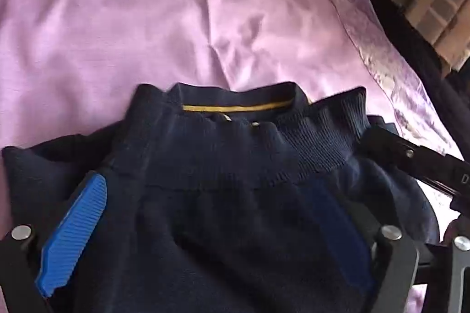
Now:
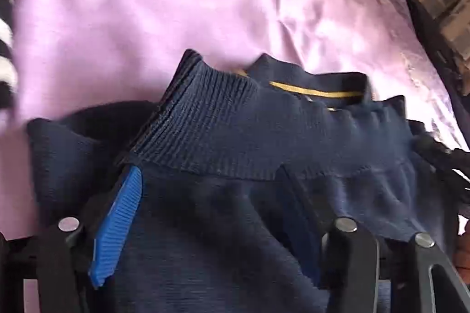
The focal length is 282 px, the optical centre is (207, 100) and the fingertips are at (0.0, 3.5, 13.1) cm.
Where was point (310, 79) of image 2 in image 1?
[233, 97]
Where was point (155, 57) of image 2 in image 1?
[93, 101]
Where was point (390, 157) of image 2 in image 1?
[329, 161]
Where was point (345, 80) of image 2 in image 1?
[274, 92]
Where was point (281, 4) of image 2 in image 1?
[212, 29]
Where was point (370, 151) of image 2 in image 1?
[306, 157]
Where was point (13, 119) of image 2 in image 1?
out of view
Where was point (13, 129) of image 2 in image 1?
out of view
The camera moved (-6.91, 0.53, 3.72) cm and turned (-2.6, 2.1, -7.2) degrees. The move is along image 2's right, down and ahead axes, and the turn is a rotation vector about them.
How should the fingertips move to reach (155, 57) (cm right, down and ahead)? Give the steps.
Match in image 1: (93, 101)
Lens distortion: too large to triangulate
Depth ~ 17.6 cm
Right of the camera = (x - centre x) * depth / focal length = (155 - 207) * 17.6 / 282 = -3.2 cm
Down from the camera = (y - centre y) * depth / focal length = (57 - 100) * 17.6 / 282 = -2.7 cm
Offset = (right, down, depth) - fingertips = (-3.2, -2.7, 17.6) - (0.0, 3.5, 13.1) = (-3.2, -6.2, 4.5) cm
Between the fingers? no
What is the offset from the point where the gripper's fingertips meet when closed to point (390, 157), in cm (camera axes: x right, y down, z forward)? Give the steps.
Match in image 1: (329, 161)
Lens distortion: too large to triangulate
Depth ~ 19.3 cm
Right of the camera ~ 15.1 cm
Down from the camera ~ 4.7 cm
Offset = (right, down, depth) - fingertips = (15.1, 4.7, 19.3) - (0.0, 3.5, 13.1) = (15.1, 1.2, 6.2) cm
Between the fingers? no
